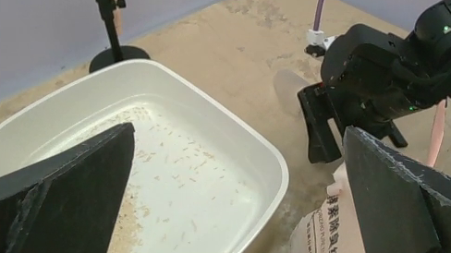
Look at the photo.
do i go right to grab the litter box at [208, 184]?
nope
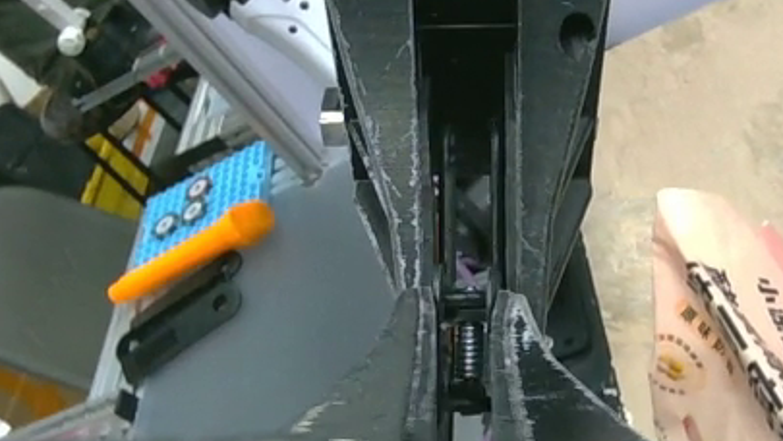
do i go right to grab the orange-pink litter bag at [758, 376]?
yep
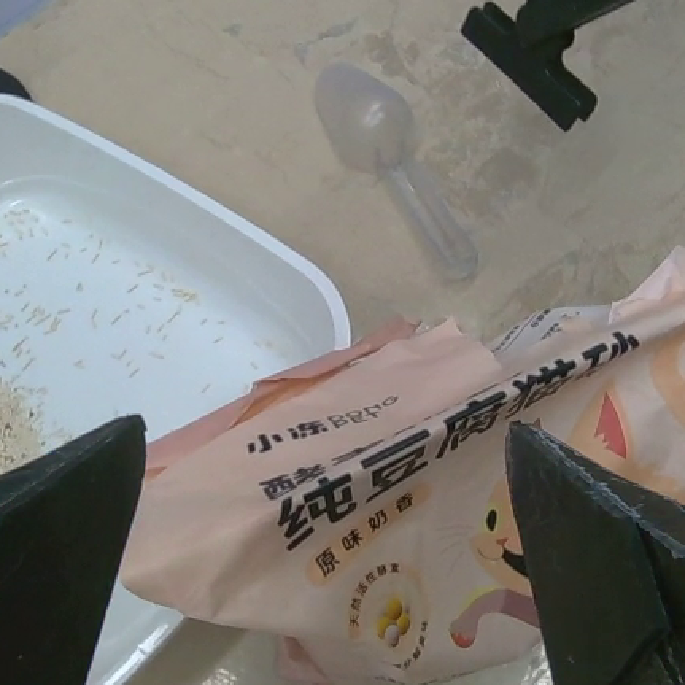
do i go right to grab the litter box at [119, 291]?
nope
